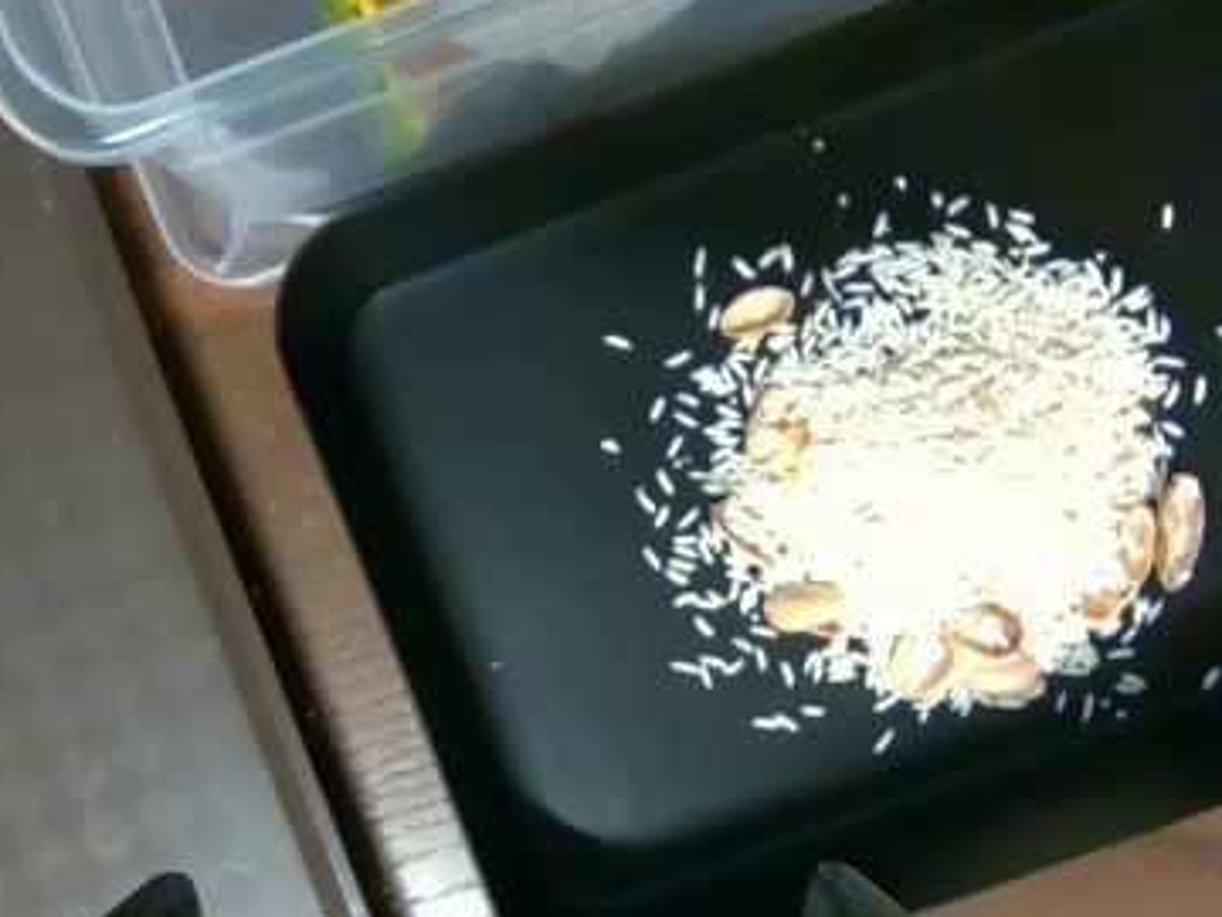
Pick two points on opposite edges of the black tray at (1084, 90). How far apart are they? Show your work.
Actual size: about 19.6 cm
Edge pixels: (857, 20), (1140, 828)
Apparent size = sqrt((1140 - 857)^2 + (828 - 20)^2) = 856 px
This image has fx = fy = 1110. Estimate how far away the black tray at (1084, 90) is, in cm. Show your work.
Distance = focal length * actual size / apparent size = 1110 * 19.6 / 856 = 25.4 cm
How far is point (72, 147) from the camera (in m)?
0.176
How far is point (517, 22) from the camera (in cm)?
19.2
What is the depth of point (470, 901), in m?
0.287
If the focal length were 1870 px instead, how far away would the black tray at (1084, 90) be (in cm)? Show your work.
Distance = focal length * actual size / apparent size = 1870 * 19.6 / 856 = 42.8 cm
